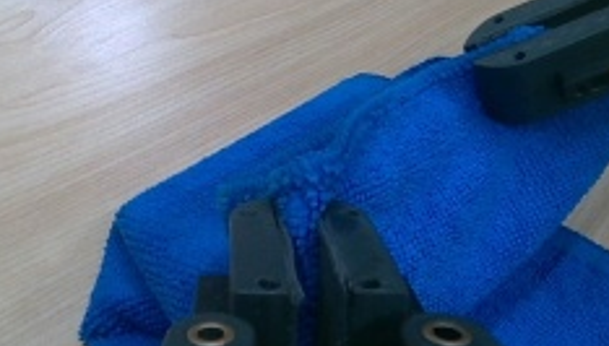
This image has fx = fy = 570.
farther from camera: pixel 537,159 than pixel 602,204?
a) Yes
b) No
b) No
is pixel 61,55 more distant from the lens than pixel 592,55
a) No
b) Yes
b) Yes
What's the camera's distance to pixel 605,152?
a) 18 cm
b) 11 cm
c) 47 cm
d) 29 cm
a) 18 cm
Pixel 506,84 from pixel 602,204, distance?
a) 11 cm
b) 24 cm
a) 11 cm
